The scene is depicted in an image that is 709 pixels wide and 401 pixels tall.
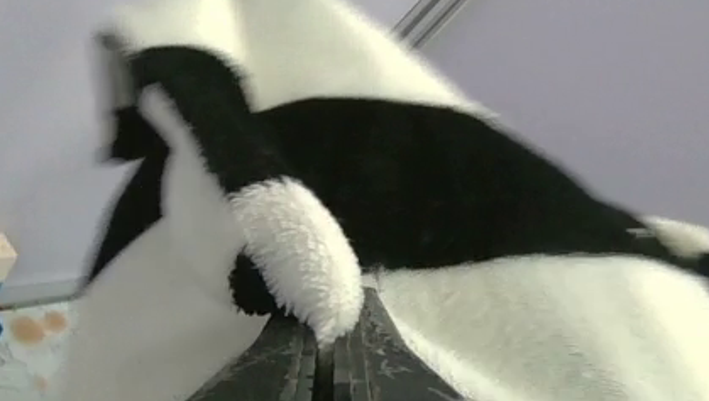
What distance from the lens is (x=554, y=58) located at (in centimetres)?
81.9

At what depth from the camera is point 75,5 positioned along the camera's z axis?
1.867 feet

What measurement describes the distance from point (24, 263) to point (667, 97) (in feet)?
2.372

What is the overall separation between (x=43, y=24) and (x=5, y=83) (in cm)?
6.5

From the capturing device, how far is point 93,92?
0.660 m

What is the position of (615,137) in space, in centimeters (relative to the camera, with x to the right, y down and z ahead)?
(28.2, -6.7, 78.8)

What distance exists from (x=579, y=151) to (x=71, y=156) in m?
0.537

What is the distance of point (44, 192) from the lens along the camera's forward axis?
2.415ft

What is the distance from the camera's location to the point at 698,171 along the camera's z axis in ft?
2.450

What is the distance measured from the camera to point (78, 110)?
0.670m

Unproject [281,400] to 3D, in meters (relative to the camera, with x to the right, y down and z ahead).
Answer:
(-0.008, 0.023, 0.084)

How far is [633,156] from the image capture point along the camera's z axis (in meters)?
0.779

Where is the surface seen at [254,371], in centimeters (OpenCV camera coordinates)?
(-1.3, 2.2, 9.4)

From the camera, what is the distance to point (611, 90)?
2.587ft

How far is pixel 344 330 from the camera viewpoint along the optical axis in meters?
0.111
